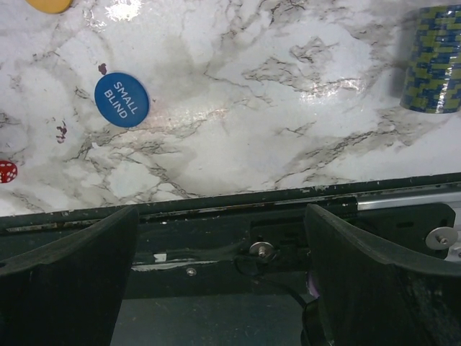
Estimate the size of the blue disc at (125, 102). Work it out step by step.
True size ≈ 4.9 cm
Edges: (101, 78), (142, 120)
Apparent size = sqrt((142 - 101)^2 + (120 - 78)^2) = 59 px
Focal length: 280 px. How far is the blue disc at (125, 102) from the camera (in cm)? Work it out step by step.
Depth = focal length * true size / apparent size = 280 * 4.9 / 59 = 23.3 cm
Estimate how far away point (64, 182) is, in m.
0.30
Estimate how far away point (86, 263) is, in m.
0.10
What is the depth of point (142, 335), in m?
0.43
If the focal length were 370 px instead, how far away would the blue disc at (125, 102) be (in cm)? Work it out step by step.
Depth = focal length * true size / apparent size = 370 * 4.9 / 59 = 30.7 cm
